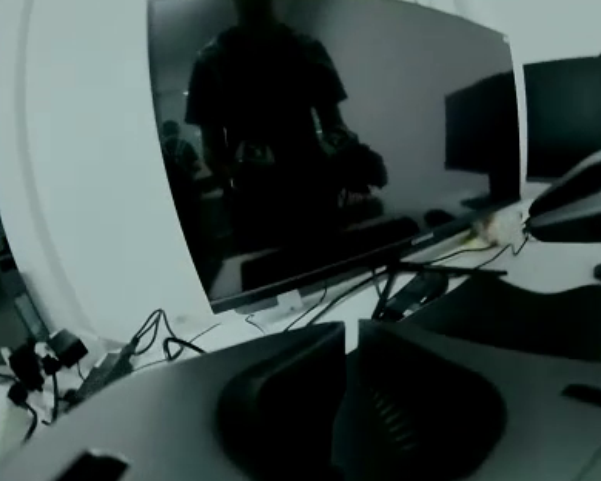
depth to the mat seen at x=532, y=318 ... 224 mm.
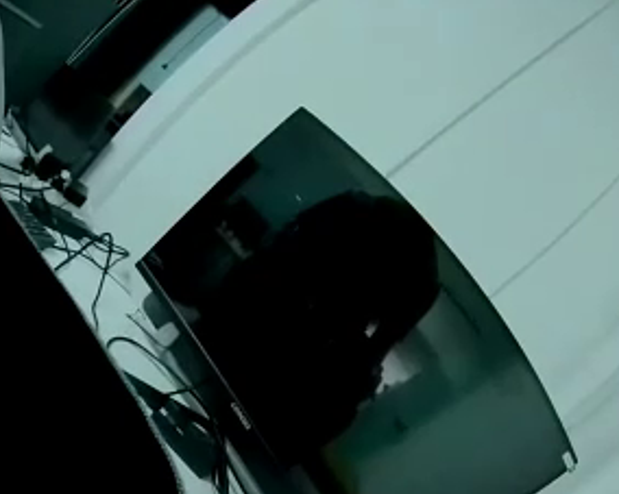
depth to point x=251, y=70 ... 806 mm.
